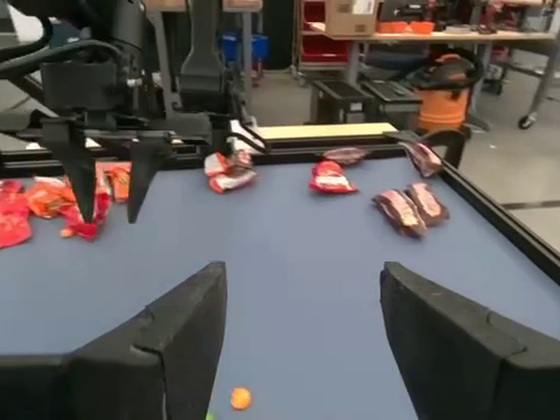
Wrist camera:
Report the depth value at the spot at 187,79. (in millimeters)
Close to 553 millimeters.
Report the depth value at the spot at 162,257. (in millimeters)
Close to 432 millimeters.
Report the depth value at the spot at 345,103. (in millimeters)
Close to 2184 millimeters.
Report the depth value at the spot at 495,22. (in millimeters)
Close to 3182 millimeters.
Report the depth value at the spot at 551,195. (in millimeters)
Close to 2313 millimeters.
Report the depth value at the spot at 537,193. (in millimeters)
Close to 2324 millimeters.
